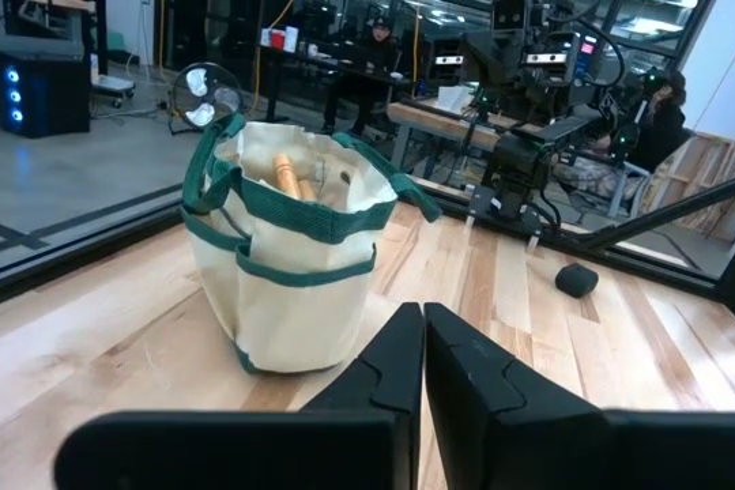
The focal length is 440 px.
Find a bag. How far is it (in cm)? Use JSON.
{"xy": [282, 247], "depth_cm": 27.0}
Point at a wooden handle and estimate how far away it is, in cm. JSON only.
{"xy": [289, 177], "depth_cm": 40.9}
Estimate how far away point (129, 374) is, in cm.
31.5
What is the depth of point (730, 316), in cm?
72.7
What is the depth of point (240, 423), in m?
0.035
